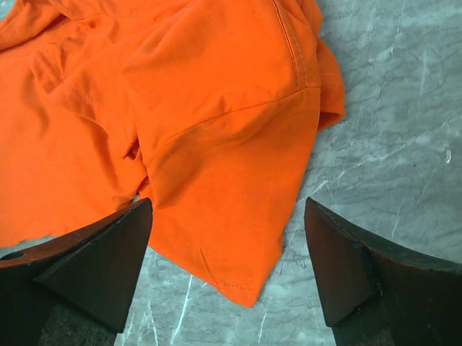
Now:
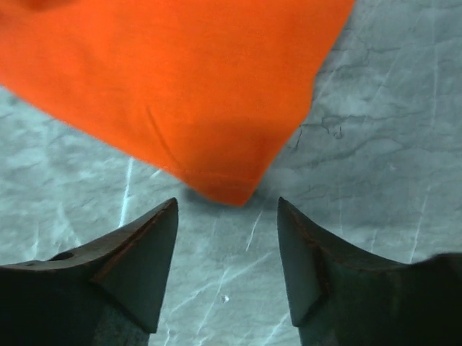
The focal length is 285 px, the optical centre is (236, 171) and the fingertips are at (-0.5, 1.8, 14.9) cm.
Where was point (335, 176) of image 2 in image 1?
[306, 291]
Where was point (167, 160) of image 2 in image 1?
[209, 277]
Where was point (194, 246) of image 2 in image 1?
[225, 336]
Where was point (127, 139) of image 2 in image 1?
[189, 264]
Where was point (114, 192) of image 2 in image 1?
[180, 295]
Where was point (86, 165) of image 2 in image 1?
[167, 277]
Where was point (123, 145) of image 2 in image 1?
[187, 267]
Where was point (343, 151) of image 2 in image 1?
[308, 275]
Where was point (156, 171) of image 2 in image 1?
[204, 283]
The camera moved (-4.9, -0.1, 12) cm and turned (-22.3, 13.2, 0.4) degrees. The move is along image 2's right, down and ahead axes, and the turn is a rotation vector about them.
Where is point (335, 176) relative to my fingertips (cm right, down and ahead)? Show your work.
Same point in image 1: (306, 291)
Lens distortion: small
Without the rotation = (306, 291) rotated by (22.3, -13.2, -0.4) degrees = (236, 171)
Disparity in x = 236 − 335 = -99 px
Pixels from centre = 236 − 236 = 0 px
Depth = (focal length × move right − pixels from centre × move ahead) / disparity = (285 × (-4.9) − 0 × 12) / (-99) = (-1396.5 − 0) / (-99) = -1396.5 / (-99) = 14.1 cm
Right of the camera = (x − centre x) × depth / focal length = (335 − 236) × 14.1 / 285 = 4.9 cm
Down from the camera = (y − centre y) × depth / focal length = (176 − 171) × 14.1 / 285 = 0.2 cm
From the fingertips = (right, down, depth) − fingertips = (4.9, 0.2, 14.1) − (-0.5, 1.8, 14.9) = (5.4, -1.6, -0.8) cm
Is that point where the fingertips would close? no
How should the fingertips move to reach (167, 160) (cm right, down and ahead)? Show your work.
Same point in image 1: (209, 277)
Lens distortion: small
Without the rotation = (209, 277) rotated by (22.3, -13.2, -0.4) degrees = (144, 164)
Disparity in x = 144 − 167 = -23 px
Pixels from centre = 144 − 236 = -92 px
Depth = (focal length × move right − pixels from centre × move ahead) / disparity = (285 × (-4.9) − (-92) × 12) / (-23) = (-1396.5 − (-1104)) / (-23) = -292.5 / (-23) = 12.7 cm
Right of the camera = (x − centre x) × depth / focal length = (167 − 236) × 12.7 / 285 = -3.1 cm
Down from the camera = (y − centre y) × depth / focal length = (160 − 171) × 12.7 / 285 = -0.5 cm
From the fingertips = (right, down, depth) − fingertips = (-3.1, -0.5, 12.7) − (-0.5, 1.8, 14.9) = (-2.6, -2.3, -2.2) cm
Is that point where the fingertips would close? no
